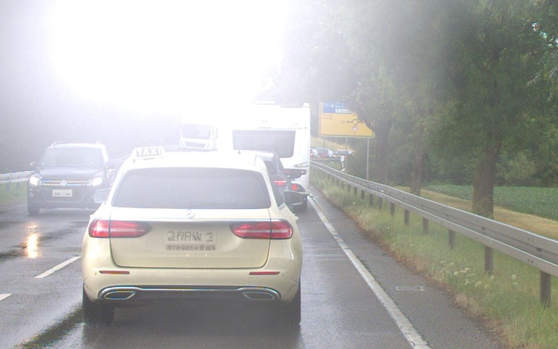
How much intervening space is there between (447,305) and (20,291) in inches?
181

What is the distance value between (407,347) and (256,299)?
4.11 ft

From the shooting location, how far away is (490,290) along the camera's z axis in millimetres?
16134

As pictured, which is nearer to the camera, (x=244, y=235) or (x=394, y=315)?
(x=244, y=235)

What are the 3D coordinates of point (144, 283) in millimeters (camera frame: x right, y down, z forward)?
(-1048, 843, 12851)

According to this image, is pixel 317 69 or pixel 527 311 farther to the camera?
pixel 317 69

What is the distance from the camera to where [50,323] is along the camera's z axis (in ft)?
46.6

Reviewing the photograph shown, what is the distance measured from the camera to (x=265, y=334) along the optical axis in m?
13.3

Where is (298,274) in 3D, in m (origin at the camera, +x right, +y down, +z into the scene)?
(0.15, 0.78, 12.99)

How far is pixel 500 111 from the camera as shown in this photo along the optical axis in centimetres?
4096

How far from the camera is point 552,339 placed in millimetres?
12445

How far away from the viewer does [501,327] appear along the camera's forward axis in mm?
13610

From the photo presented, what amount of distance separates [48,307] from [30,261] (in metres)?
6.29

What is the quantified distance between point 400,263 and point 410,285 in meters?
3.44

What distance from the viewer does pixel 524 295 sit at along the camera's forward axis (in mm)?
15865

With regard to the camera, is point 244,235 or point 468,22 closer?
point 244,235

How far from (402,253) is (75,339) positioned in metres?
11.3

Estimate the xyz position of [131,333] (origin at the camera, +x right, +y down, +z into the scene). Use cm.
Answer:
(-116, 125, 1303)

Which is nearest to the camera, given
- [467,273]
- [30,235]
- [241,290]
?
[241,290]

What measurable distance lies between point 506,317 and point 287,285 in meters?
2.27

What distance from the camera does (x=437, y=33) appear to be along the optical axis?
40.5m

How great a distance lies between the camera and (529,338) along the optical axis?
12.4 m

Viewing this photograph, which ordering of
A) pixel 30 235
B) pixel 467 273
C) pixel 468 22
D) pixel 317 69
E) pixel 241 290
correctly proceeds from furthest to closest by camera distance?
1. pixel 317 69
2. pixel 468 22
3. pixel 30 235
4. pixel 467 273
5. pixel 241 290
